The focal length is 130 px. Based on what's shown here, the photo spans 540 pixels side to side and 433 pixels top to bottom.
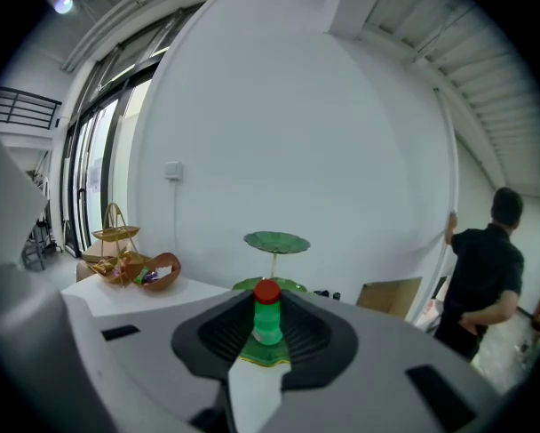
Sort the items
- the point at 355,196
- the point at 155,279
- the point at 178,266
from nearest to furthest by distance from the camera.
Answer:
the point at 155,279 → the point at 178,266 → the point at 355,196

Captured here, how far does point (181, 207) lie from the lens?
0.603 metres

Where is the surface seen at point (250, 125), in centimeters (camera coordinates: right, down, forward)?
(-9.0, -41.6, 55.0)

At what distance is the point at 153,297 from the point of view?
35.7 cm

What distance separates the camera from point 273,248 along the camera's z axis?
33.6cm

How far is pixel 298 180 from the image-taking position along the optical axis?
0.575 metres

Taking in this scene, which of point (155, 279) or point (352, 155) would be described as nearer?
point (155, 279)

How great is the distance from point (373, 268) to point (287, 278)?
1.645 feet

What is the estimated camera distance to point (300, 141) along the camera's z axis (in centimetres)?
55.5

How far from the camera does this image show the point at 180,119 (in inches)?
21.52

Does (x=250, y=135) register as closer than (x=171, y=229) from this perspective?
Yes

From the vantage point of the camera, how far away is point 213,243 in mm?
613

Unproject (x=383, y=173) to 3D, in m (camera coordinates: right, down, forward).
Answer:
(0.582, -0.226, 0.562)

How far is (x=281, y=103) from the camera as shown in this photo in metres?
0.532

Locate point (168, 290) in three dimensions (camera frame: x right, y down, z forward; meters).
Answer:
(-0.412, 0.295, 0.420)

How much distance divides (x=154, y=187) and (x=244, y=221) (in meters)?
0.550

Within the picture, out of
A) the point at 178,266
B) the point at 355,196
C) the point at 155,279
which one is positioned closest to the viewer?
the point at 155,279

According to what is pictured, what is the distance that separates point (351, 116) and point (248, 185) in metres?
0.624

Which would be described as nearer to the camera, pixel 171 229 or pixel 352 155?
pixel 352 155

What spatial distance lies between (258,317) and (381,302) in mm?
1012

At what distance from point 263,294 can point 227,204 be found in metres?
0.545

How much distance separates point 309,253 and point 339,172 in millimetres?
403

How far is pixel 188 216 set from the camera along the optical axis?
606 millimetres
